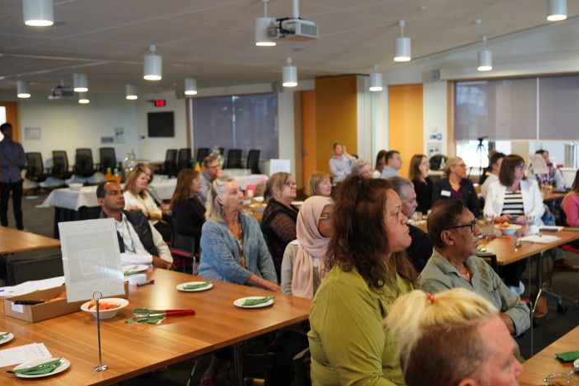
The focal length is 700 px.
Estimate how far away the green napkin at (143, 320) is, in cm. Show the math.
Edges: (126, 320), (163, 319)
Physical size ≈ 17.3 cm
Size in pixels = sqrt((163 - 126)^2 + (320 - 319)^2) = 37 px
Distance = focal length * physical size / size in pixels = 700 * 17.3 / 37 = 327.3 cm
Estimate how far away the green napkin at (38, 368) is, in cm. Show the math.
Edges: (8, 371), (61, 361)
Physical size ≈ 19.7 cm
Size in pixels = sqrt((61 - 8)^2 + (371 - 361)^2) = 54 px
Distance = focal length * physical size / size in pixels = 700 * 19.7 / 54 = 255.4 cm
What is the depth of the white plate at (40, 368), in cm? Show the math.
Edges: (12, 374), (70, 364)
Physical size ≈ 22.2 cm
Size in pixels = sqrt((70 - 12)^2 + (374 - 364)^2) = 59 px
Distance = focal length * physical size / size in pixels = 700 * 22.2 / 59 = 263.4 cm
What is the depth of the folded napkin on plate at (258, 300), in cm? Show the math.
Edges: (242, 302), (274, 299)
Physical size ≈ 15.9 cm
Size in pixels = sqrt((274 - 242)^2 + (302 - 299)^2) = 32 px
Distance = focal length * physical size / size in pixels = 700 * 15.9 / 32 = 347.8 cm
